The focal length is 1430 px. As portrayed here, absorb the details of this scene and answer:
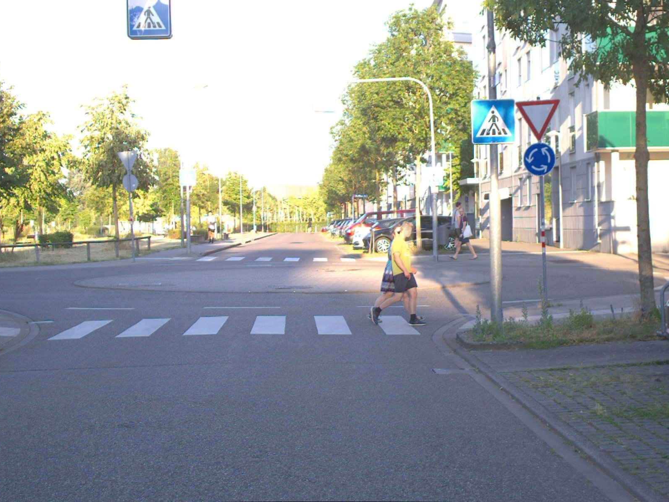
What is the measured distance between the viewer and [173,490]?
8.51 metres

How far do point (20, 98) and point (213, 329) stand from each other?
28451 millimetres

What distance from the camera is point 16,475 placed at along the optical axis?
9.23 m

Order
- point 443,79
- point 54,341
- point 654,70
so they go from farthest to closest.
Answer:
1. point 443,79
2. point 54,341
3. point 654,70

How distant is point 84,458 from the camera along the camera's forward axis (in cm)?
965

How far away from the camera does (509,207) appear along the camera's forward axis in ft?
255

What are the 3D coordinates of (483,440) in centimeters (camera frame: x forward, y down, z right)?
(1052, 138, 109)

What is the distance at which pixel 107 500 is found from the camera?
8.18m

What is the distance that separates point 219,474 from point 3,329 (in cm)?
1506

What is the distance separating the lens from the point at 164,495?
27.2 feet

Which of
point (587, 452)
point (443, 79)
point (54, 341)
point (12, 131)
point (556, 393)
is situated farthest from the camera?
point (443, 79)

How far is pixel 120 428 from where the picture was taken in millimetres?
11235

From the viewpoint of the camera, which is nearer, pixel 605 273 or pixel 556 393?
pixel 556 393

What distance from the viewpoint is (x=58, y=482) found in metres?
8.82

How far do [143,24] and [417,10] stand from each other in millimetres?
28342

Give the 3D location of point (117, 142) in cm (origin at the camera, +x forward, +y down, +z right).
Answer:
(5694, -429, -864)

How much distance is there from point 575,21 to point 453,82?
35.0 m

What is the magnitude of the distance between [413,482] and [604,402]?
4.12m

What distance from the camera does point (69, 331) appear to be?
2270cm

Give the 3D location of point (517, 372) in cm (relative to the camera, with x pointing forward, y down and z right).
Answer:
(1528, 128, 194)

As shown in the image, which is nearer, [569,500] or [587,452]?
[569,500]

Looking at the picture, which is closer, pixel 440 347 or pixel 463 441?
pixel 463 441

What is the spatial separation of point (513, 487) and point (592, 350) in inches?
343
